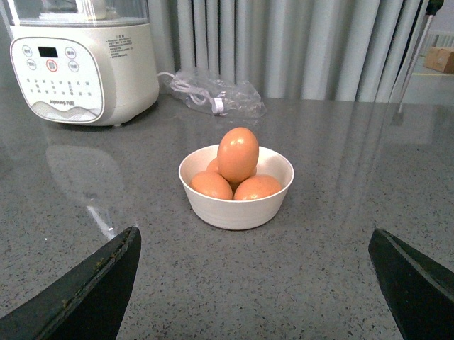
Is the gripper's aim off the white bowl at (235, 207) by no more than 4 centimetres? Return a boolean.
false
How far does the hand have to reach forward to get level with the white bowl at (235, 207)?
approximately 12.4 centimetres
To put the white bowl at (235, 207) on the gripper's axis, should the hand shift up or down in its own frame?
down
